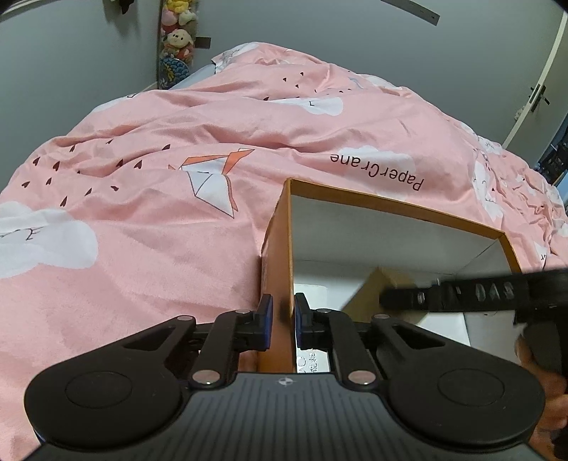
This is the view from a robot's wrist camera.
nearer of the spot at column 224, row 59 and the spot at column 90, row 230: the spot at column 90, row 230
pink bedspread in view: Y
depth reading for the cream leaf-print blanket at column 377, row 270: no cream leaf-print blanket in view
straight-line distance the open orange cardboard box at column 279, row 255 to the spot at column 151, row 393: 12.7 centimetres
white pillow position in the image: no white pillow visible
